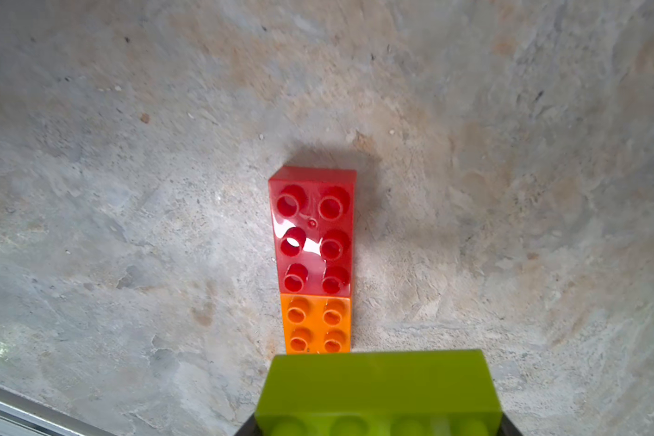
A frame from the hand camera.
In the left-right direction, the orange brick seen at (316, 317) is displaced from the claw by 2.7 cm left.
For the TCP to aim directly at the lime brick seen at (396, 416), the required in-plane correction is 0.6 cm right and 1.8 cm up.
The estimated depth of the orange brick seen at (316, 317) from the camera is 14.3 cm.
